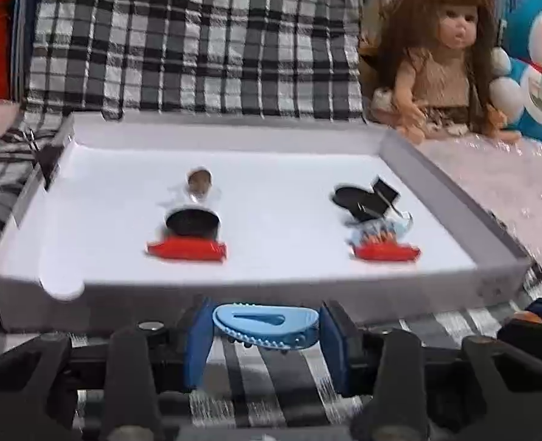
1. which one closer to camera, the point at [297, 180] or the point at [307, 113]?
The point at [297, 180]
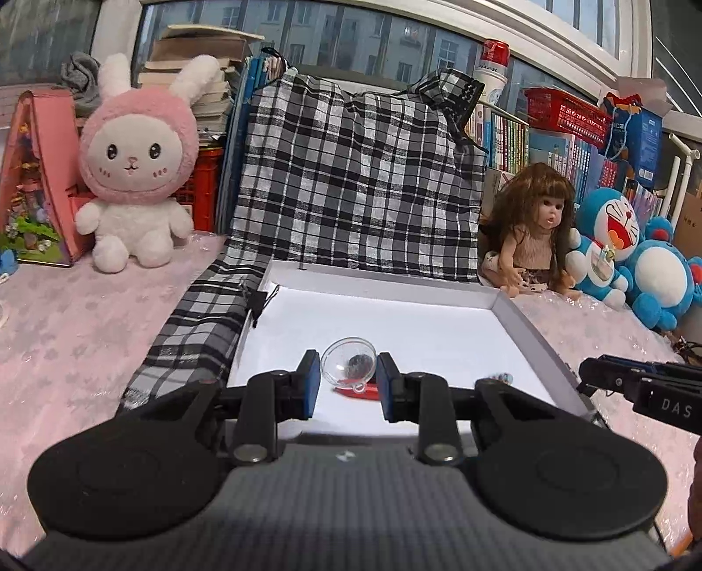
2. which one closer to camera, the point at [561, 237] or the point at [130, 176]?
The point at [130, 176]
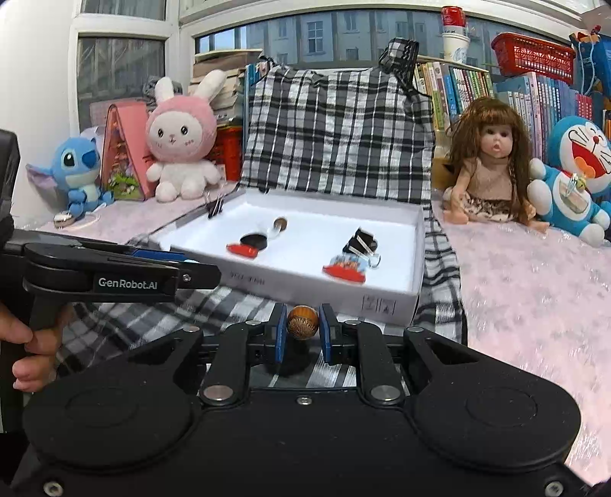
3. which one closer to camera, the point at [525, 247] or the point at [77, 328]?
The point at [77, 328]
